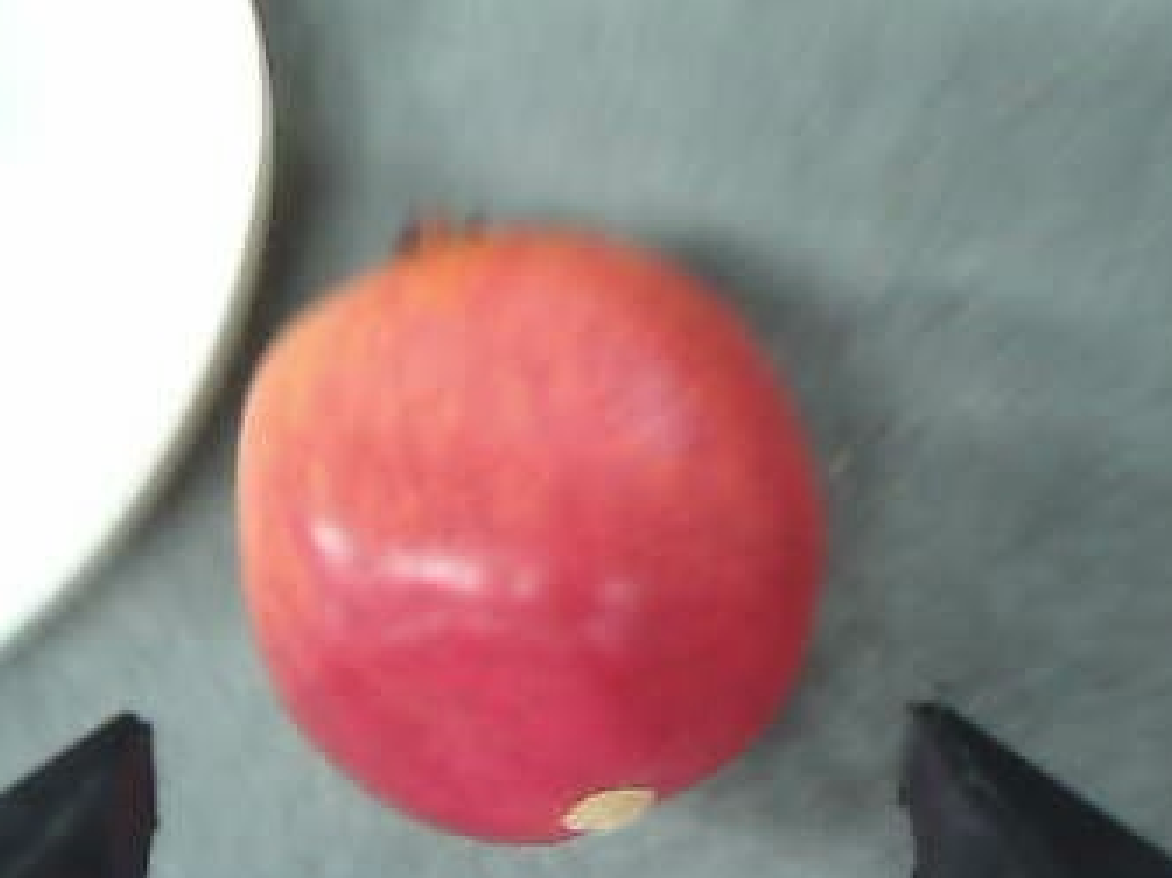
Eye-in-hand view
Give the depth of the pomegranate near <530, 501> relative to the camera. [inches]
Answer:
roughly 6.9 inches
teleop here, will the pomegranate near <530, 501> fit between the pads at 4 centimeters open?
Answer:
no
